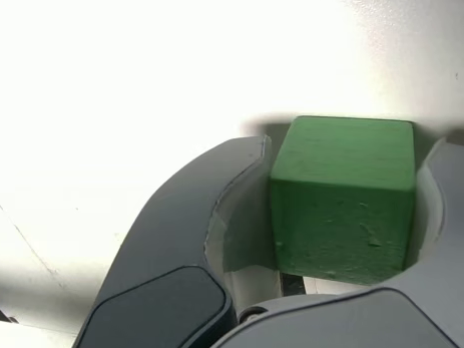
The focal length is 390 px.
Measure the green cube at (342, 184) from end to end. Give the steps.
Actual size ≈ 5.2 cm
Edge pixels: (337, 279), (346, 118)
Size in pixels = √((346 − 337)² + (279 − 118)²) = 161 px
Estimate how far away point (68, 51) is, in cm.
15.3
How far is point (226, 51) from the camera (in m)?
0.135
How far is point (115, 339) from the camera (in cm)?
6.4
